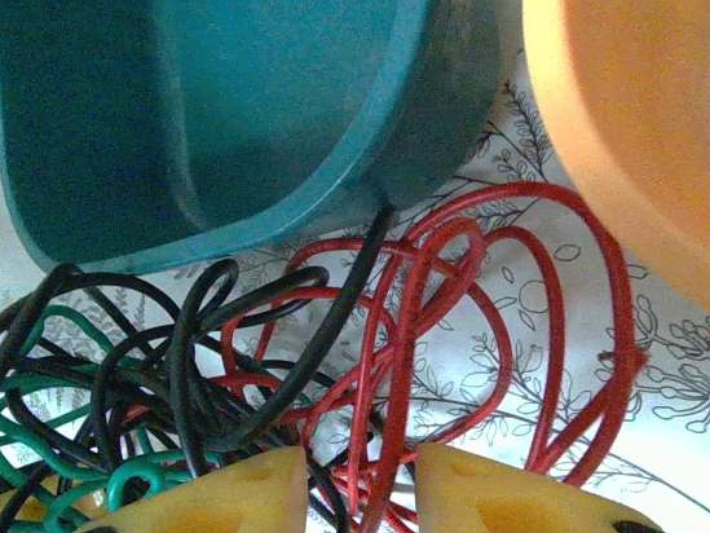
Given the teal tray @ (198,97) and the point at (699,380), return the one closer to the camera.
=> The point at (699,380).
